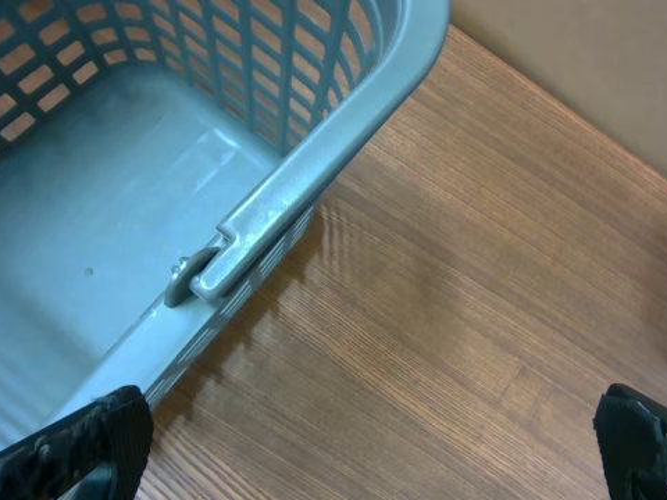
The point at <532, 400> sits 41 centimeters from the camera.
In camera coordinates, the point at <314, 470> has a depth of 38 centimeters.
Relative to the camera, the point at <14, 93> sits at a depth of 37 centimeters.
Given the point at <605, 132> and the point at <200, 429>, the farther one from the lens is the point at <605, 132>.
The point at <14, 93> lies at a distance from the point at <200, 429> of about 30 centimeters.
Relative to the camera, the point at <211, 214> sits at a depth of 41 centimeters.
The point at <612, 78> is at a depth of 43 centimeters.
